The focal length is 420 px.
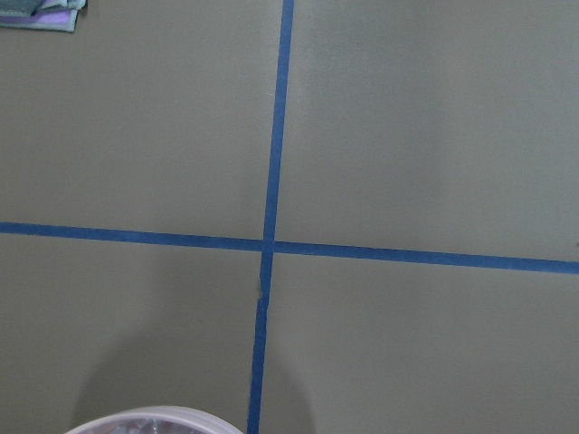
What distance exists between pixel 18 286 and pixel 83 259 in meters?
0.06

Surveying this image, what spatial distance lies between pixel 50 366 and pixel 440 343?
1.095 feet

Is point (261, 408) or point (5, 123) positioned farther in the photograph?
point (5, 123)

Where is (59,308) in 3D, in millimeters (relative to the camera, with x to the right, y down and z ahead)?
(-203, 82, 367)

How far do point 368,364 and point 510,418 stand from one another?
12.1 cm

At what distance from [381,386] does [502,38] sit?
1.056 feet

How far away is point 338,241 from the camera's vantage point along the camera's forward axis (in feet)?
1.18

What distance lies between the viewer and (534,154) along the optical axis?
14.15 inches

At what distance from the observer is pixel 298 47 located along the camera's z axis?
0.38 m

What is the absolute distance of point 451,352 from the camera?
13.63 inches

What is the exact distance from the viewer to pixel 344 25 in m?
0.38

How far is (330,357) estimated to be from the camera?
350mm

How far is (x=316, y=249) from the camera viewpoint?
361 mm

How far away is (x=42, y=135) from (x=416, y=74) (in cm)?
34.5

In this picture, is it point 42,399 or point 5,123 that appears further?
point 5,123

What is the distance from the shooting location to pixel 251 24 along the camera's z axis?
386 millimetres

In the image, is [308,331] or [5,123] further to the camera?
[5,123]

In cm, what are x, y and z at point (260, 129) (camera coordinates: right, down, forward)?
(-2.7, -7.7, 37.5)

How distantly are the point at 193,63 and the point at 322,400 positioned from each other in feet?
1.04

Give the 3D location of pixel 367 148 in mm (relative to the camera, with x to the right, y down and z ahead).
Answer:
(68, -59, 368)

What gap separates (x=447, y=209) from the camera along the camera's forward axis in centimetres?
35.9
